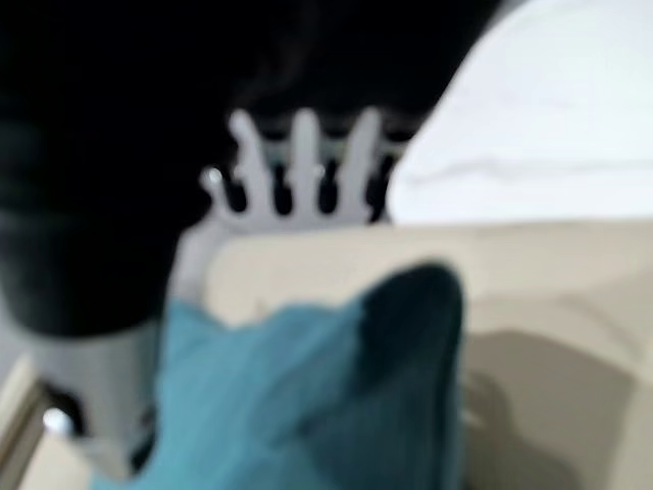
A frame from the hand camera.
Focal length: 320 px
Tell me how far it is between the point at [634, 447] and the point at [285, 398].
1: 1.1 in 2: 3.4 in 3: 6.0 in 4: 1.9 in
3
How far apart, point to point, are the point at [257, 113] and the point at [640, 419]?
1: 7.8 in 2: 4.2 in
1
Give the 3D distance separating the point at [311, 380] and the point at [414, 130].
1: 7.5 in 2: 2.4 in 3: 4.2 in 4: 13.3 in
3
